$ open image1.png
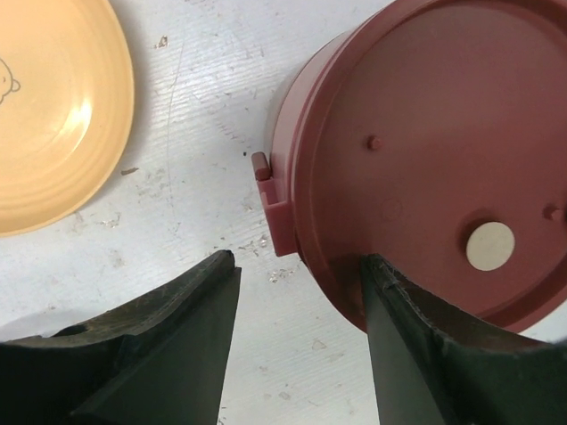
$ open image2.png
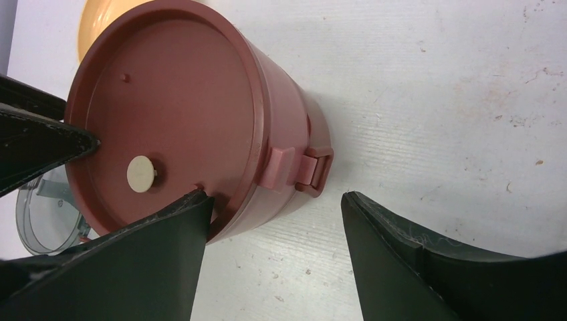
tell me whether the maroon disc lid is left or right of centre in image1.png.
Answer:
Right.
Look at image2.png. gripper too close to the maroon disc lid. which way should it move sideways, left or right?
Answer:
Right.
